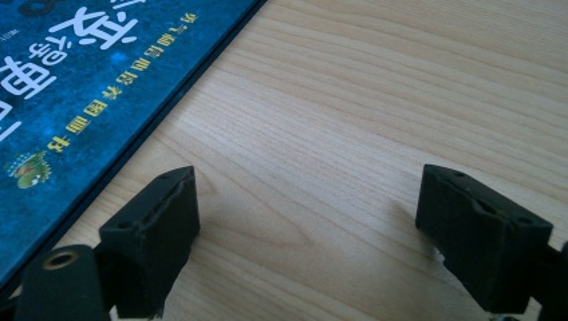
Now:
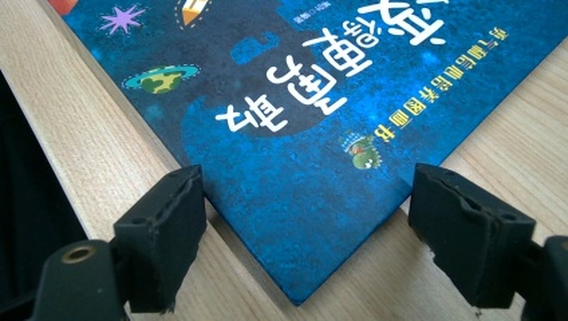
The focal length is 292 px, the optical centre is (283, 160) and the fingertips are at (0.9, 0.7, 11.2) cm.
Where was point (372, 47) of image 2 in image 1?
[59, 62]
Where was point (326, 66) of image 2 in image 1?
[3, 95]
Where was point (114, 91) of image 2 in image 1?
out of view
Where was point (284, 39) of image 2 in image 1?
out of view
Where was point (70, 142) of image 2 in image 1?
out of view
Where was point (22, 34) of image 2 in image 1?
out of view
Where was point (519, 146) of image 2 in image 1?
[212, 113]
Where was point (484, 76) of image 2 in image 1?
[169, 60]
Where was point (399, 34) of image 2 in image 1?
[90, 42]
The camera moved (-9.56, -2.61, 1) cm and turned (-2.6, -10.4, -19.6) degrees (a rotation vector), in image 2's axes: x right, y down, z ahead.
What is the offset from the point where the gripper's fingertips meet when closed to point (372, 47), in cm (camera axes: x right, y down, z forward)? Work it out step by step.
Match in image 1: (59, 62)
Lens distortion: small
Corrected for the turn = (59, 62) rotated by (2.6, 10.4, 19.6) degrees = (172, 2)
Shift in x = 172 - 372 = -200 px
Pixels from centre = 172 - 283 = -111 px
Depth = (focal length * move right - pixels from centre * move ahead) / shift = (292 * (-9.56) - (-111) * 1) / (-200) = (-2791.52 - (-111)) / (-200) = -2680.52 / (-200) = 13.4 cm
Right of the camera = (x - centre x) * depth / focal length = (372 - 283) * 13.4 / 292 = 4.1 cm
Down from the camera = (y - centre y) * depth / focal length = (47 - 160) * 13.4 / 292 = -5.2 cm
Offset = (right, down, depth) - fingertips = (4.1, -5.2, 13.4) - (0.9, 0.7, 11.2) = (3.2, -5.9, 2.2) cm
Between the fingers? no
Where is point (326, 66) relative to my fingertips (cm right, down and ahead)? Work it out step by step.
Match in image 1: (3, 95)
Lens distortion: small
Corrected for the turn = (3, 95) rotated by (2.6, 10.4, 19.6) degrees = (120, 19)
Shift in x = 120 - 326 = -206 px
Pixels from centre = 120 - 283 = -163 px
Depth = (focal length * move right - pixels from centre * move ahead) / shift = (292 * (-9.56) - (-163) * 1) / (-206) = (-2791.52 - (-163)) / (-206) = -2628.52 / (-206) = 12.8 cm
Right of the camera = (x - centre x) * depth / focal length = (326 - 283) * 12.8 / 292 = 1.9 cm
Down from the camera = (y - centre y) * depth / focal length = (66 - 160) * 12.8 / 292 = -4.1 cm
Offset = (right, down, depth) - fingertips = (1.9, -4.1, 12.8) - (0.9, 0.7, 11.2) = (1.0, -4.8, 1.6) cm
Between the fingers? no
